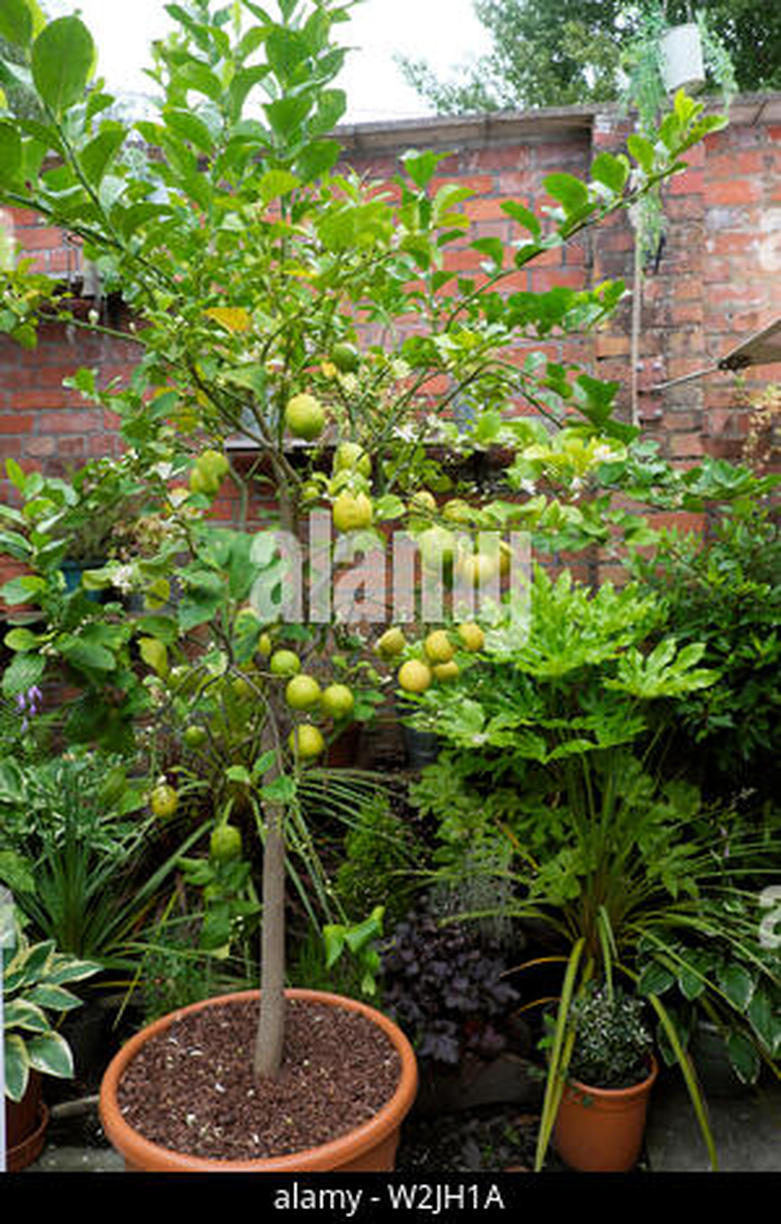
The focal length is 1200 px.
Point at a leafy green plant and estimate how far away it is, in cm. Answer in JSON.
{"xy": [610, 1037], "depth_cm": 217.8}
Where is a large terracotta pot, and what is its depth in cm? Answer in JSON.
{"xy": [311, 1160], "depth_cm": 160.8}
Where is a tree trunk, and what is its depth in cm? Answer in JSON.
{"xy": [274, 881], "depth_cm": 180.7}
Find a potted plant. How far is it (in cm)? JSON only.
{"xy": [605, 1082], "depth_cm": 217.8}
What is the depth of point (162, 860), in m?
2.77
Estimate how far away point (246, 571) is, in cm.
134.1
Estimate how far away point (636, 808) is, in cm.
247.2
